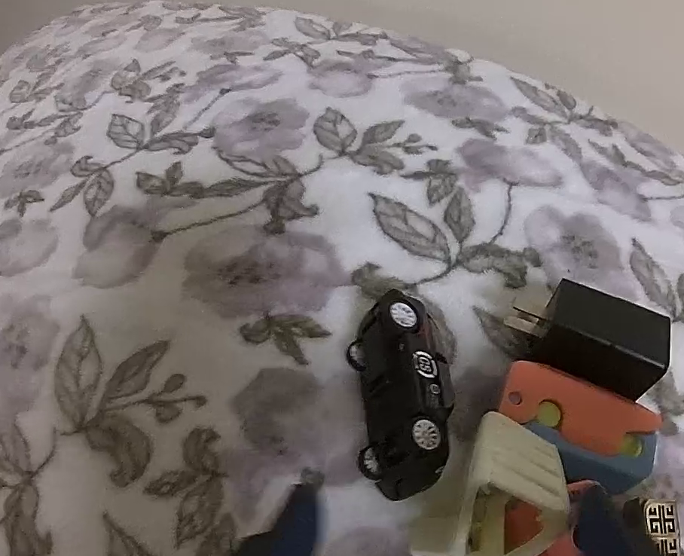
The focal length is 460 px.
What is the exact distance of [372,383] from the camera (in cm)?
16.4

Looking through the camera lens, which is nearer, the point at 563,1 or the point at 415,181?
the point at 415,181

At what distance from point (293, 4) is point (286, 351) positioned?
0.400 metres

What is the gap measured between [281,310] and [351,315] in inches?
1.20

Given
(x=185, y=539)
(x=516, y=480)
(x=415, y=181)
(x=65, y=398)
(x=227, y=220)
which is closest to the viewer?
(x=516, y=480)

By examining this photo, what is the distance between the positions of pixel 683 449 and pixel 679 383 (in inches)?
1.44

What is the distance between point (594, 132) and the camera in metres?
0.312

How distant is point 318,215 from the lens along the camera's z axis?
235 millimetres

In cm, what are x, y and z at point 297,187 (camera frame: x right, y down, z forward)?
(-2.5, -4.9, 24.7)

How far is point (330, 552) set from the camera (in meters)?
0.138

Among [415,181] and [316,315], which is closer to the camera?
[316,315]

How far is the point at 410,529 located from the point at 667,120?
1.268 ft

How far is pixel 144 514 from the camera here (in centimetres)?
14.4

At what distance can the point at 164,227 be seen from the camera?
0.752 feet

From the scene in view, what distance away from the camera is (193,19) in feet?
1.375

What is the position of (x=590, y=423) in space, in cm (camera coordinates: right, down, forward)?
(9.2, 5.2, 14.8)

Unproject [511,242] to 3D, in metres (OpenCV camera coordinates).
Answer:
(0.086, -0.020, 0.229)

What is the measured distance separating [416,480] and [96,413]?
0.431ft

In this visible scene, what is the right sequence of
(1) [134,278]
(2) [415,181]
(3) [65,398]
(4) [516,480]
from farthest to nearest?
1. (2) [415,181]
2. (1) [134,278]
3. (3) [65,398]
4. (4) [516,480]

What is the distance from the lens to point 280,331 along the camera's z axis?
19.2cm

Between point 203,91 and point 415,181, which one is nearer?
point 415,181

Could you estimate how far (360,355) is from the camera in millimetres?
180

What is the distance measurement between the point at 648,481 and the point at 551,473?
78 millimetres
